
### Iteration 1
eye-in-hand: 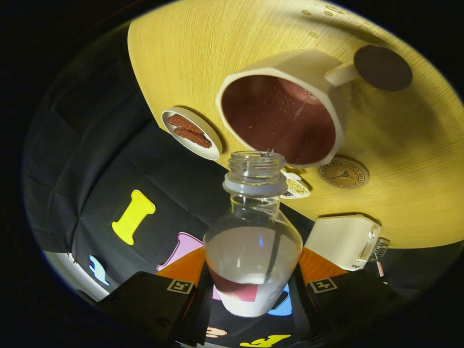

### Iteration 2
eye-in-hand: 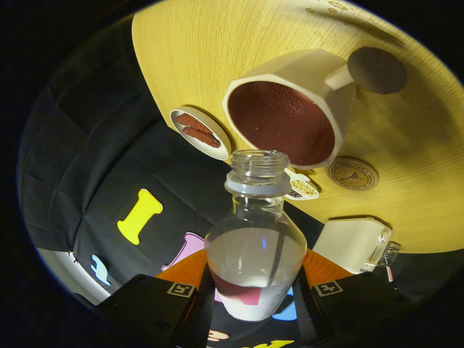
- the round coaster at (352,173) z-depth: 9.0 inches
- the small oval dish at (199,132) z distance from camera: 16.7 inches
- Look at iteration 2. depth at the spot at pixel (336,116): 2.9 inches
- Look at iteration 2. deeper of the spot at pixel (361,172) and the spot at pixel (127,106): The spot at pixel (127,106)
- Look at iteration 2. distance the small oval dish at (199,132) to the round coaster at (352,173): 14.8 inches
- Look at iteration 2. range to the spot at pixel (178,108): 15.1 inches
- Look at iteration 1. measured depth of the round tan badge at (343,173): 9.3 inches
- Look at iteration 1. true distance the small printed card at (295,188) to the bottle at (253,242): 12.8 inches
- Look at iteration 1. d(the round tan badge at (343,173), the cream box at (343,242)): 7.6 inches
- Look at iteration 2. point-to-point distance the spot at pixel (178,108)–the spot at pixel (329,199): 19.1 inches
